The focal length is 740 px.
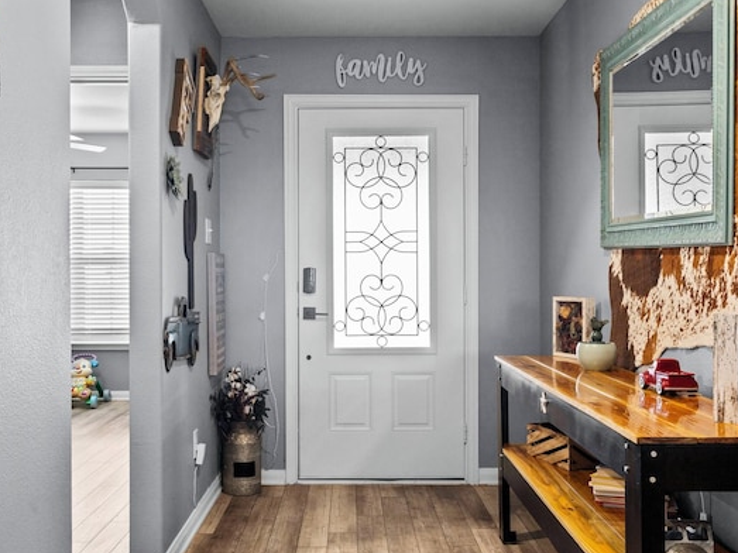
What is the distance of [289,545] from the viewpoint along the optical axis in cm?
325

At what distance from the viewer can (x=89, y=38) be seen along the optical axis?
3723 millimetres

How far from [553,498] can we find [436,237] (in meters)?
1.94

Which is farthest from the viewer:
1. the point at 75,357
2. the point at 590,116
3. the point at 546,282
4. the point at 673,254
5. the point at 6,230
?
the point at 75,357

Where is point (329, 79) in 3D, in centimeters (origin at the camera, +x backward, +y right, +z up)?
(-422, -23, 113)

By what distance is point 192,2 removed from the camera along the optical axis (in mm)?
3464

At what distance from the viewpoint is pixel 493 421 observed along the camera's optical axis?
4.26 meters

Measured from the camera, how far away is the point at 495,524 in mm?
3573

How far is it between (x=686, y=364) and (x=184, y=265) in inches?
81.5

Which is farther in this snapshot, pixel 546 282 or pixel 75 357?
pixel 75 357

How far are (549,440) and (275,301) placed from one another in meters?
1.80

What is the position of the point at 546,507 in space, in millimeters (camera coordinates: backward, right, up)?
(-2580, 617, -802)

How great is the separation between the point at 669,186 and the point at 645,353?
0.64 metres

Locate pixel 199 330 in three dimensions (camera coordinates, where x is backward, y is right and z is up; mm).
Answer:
(-3571, -828, -266)

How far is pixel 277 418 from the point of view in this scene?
4.24 meters

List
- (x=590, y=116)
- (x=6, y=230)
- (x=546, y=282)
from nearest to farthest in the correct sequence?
1. (x=6, y=230)
2. (x=590, y=116)
3. (x=546, y=282)

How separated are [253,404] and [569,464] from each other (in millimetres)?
1702

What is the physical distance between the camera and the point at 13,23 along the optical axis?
4.98 ft

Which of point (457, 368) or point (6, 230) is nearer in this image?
point (6, 230)

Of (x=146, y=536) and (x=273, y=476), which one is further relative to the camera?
(x=273, y=476)

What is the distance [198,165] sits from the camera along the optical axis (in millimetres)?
3594

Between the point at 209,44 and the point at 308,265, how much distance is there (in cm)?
132

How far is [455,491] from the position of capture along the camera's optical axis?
4.10m
